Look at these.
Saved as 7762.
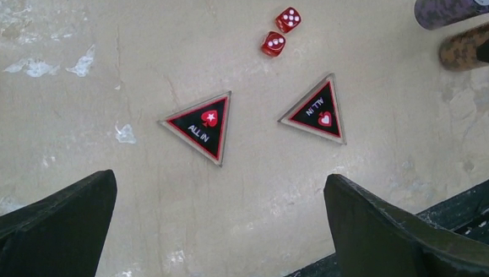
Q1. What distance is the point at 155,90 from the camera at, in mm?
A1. 322mm.

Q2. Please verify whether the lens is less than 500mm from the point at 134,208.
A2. Yes.

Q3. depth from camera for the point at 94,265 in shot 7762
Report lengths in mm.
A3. 126mm.

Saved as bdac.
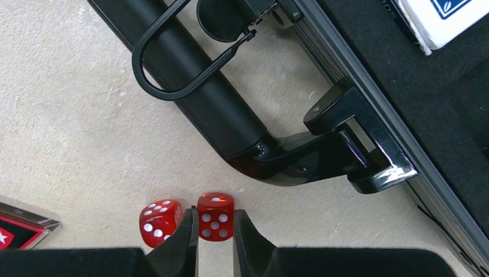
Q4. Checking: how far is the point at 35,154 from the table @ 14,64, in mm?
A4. 45mm.

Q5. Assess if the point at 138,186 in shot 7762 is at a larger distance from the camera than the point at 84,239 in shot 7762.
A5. Yes.

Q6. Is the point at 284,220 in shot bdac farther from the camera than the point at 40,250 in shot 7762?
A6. Yes.

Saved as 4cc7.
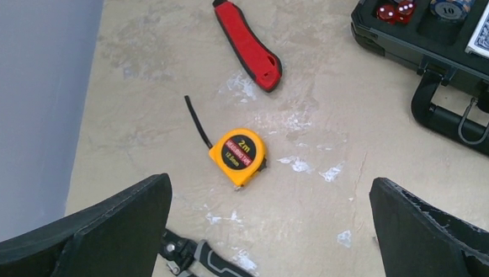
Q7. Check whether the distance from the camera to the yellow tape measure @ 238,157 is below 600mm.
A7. Yes.

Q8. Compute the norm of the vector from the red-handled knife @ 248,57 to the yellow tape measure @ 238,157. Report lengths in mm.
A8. 122mm.

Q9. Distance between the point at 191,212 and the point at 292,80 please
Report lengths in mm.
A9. 195mm.

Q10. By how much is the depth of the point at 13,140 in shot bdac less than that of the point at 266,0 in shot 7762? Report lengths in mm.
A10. 186mm.

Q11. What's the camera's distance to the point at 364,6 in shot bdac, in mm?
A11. 90mm.

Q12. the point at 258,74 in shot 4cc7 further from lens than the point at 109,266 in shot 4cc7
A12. Yes.

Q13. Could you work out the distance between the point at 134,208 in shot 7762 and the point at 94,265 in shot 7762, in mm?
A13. 204mm.

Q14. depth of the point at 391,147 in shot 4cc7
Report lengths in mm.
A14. 386mm.

